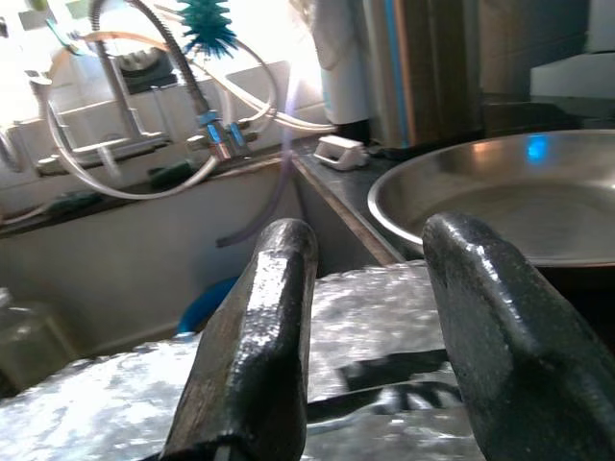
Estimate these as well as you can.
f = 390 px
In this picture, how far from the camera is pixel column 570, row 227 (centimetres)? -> 21.3 centimetres
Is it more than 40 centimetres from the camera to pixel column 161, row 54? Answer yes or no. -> yes
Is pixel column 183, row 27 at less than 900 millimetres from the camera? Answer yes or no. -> yes
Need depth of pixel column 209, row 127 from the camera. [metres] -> 0.378 metres
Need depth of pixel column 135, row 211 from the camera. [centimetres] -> 53.2 centimetres
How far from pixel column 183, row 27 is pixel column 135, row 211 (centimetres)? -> 26.5 centimetres
